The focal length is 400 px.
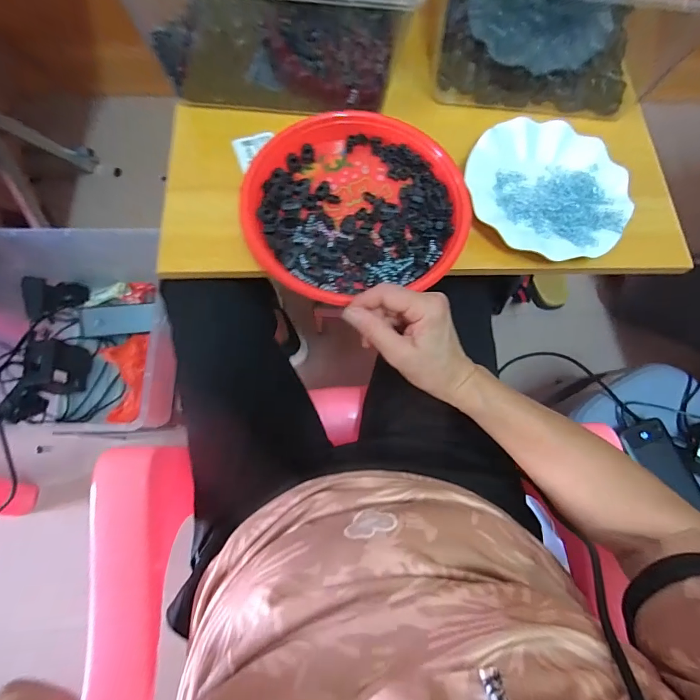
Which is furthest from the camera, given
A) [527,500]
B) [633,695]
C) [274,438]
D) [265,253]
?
[274,438]

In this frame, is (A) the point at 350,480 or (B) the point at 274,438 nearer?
(A) the point at 350,480

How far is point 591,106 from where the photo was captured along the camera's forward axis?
0.529 metres

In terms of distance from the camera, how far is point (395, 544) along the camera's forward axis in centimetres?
28.2

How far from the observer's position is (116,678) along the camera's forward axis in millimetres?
317

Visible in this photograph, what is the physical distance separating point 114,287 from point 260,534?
0.566 meters

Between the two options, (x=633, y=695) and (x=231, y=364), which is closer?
(x=633, y=695)

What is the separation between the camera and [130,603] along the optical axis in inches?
13.25

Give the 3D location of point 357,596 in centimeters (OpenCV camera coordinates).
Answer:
(0.5, 15.5, 25.0)

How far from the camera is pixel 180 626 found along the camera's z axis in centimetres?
36.5

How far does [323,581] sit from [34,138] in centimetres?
110.7

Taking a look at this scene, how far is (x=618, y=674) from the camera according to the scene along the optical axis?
198 millimetres

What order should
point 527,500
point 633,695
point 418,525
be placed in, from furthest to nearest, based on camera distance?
point 527,500 > point 418,525 > point 633,695

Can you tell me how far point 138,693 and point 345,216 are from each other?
18.57 inches

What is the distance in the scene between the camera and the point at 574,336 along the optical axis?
955 millimetres

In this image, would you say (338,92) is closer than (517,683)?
No

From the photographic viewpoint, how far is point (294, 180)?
447 millimetres

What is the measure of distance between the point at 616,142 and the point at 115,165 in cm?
116.0

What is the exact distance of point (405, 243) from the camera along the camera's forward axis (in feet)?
1.406

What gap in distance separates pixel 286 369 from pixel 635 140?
21.11 inches

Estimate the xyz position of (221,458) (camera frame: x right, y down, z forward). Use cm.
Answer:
(-15.2, 12.7, 46.9)

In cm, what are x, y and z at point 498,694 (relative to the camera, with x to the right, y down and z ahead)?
(6.1, 14.0, 16.2)

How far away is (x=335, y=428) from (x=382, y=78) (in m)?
0.436
